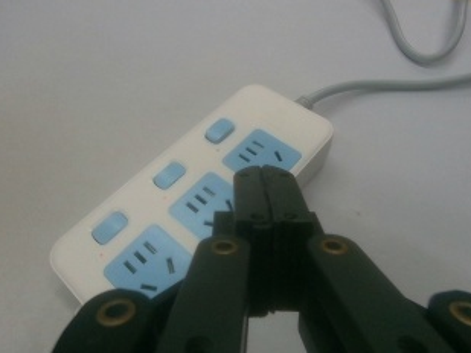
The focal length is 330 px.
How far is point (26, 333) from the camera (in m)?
0.169
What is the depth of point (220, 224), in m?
0.090
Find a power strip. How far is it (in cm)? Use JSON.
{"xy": [127, 248], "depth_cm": 16.2}
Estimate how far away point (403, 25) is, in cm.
30.6
